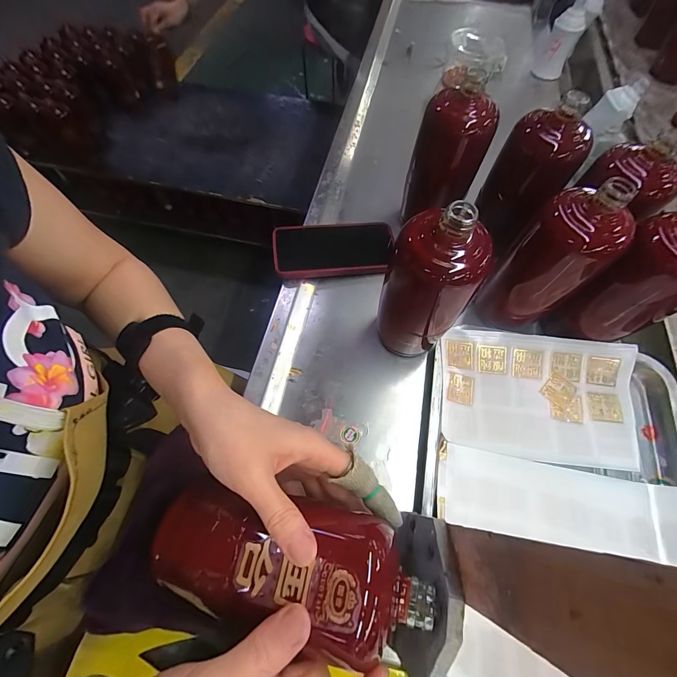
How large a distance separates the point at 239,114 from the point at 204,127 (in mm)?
153

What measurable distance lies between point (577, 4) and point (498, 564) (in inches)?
39.24

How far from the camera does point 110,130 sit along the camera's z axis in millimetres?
1218

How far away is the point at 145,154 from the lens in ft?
3.85

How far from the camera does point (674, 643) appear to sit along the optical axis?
84 millimetres

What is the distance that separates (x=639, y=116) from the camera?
608mm

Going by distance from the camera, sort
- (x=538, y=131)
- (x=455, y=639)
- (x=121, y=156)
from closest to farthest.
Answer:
(x=455, y=639)
(x=538, y=131)
(x=121, y=156)

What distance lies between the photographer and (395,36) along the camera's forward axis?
2.490 feet

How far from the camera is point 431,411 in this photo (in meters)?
0.35

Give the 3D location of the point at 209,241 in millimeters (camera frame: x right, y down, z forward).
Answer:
(-502, -379, 1280)

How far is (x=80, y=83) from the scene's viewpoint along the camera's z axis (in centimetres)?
123.2

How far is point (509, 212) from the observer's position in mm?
425

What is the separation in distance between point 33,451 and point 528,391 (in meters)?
0.44

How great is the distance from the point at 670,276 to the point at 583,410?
15.6 centimetres

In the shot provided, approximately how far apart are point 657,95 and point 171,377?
0.98 m

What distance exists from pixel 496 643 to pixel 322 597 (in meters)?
0.21

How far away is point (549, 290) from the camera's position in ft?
1.16

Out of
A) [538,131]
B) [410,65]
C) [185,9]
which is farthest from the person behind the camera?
[185,9]

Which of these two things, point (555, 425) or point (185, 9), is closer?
point (555, 425)

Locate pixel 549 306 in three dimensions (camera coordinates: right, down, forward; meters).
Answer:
(0.235, -0.036, 0.367)

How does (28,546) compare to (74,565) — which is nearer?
(28,546)

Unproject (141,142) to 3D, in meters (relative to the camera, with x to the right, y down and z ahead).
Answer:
(-0.726, -0.719, 1.210)
